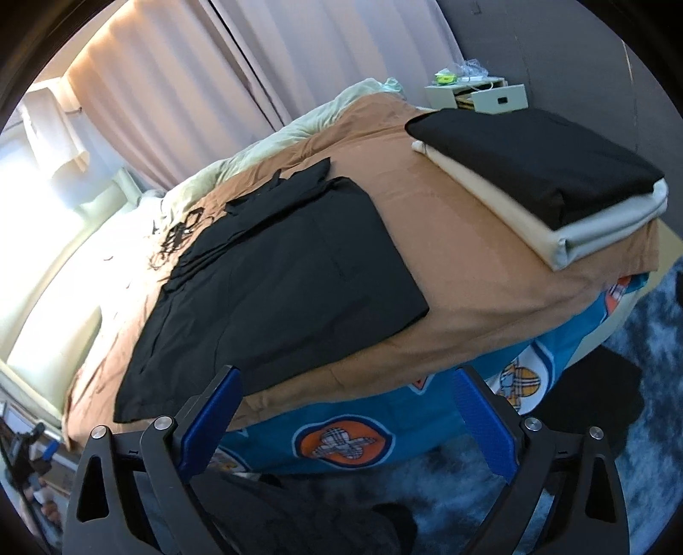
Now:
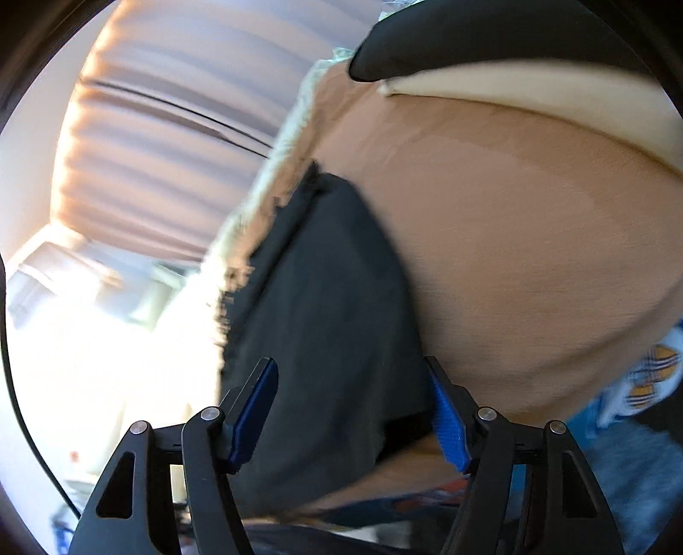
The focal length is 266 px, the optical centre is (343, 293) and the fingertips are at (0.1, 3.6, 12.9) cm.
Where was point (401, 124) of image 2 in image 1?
[419, 178]
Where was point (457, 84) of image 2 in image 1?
[468, 180]
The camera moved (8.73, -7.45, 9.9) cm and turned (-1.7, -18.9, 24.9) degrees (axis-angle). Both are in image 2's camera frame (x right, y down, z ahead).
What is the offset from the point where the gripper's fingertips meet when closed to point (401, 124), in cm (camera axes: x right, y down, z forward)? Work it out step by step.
Match in image 1: (419, 178)
Lens distortion: too large to triangulate
Depth by eye ≈ 24.4 cm
Right of the camera ≈ 6.3 cm
Down from the camera ≈ -18.6 cm
Offset = (right, down, depth) − fingertips = (6.3, -18.6, 24.4) − (0.1, 3.6, 12.9) = (6.2, -22.2, 11.5) cm
Would closing now pinch that exact spot? no
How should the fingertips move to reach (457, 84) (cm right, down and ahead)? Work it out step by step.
Match in image 1: (468, 180)
Lens distortion: too large to triangulate
Depth by eye ≈ 14.7 cm
Right of the camera ≈ 9.0 cm
Down from the camera ≈ -16.6 cm
Offset = (right, down, depth) − fingertips = (9.0, -16.6, 14.7) − (0.1, 3.6, 12.9) = (8.9, -20.2, 1.8) cm
Would closing now pinch that exact spot? no
